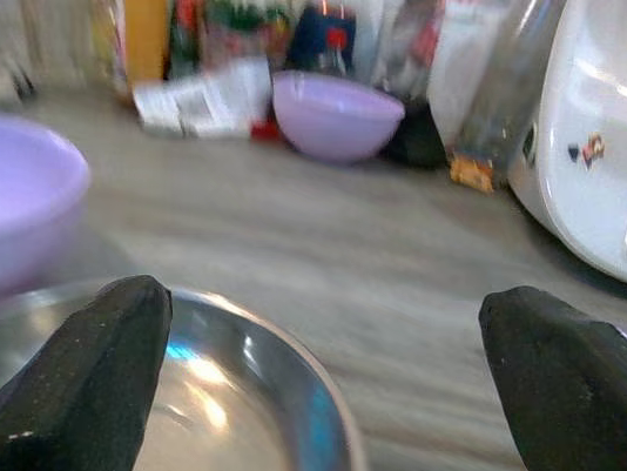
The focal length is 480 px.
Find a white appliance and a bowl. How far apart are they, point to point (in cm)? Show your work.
White appliance: at (579, 173), depth ≈ 36.8 cm
Bowl: at (311, 120), depth ≈ 46.4 cm
Difference in the image plane ≈ 21.2 cm
Depth difference = 46.4 − 36.8 = 9.6 cm
Distance = √(difference in the image plane² + depth difference²) = √(21.2² + 9.6²) = 23.3 cm
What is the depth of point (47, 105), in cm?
50.2
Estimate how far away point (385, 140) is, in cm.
49.6
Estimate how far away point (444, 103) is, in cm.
55.7
